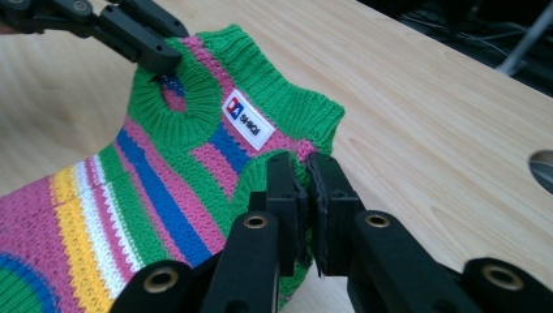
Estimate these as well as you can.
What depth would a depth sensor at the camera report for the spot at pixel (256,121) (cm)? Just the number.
14.1

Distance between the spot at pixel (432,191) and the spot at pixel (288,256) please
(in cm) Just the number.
16.1

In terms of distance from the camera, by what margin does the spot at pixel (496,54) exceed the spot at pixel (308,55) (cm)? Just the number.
99.2

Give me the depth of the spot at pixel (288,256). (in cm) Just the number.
7.7

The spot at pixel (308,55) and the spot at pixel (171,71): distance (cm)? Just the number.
16.6

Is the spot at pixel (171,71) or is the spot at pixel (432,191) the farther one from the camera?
spot at pixel (432,191)

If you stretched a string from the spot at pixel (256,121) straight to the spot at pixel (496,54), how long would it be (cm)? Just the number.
159.2

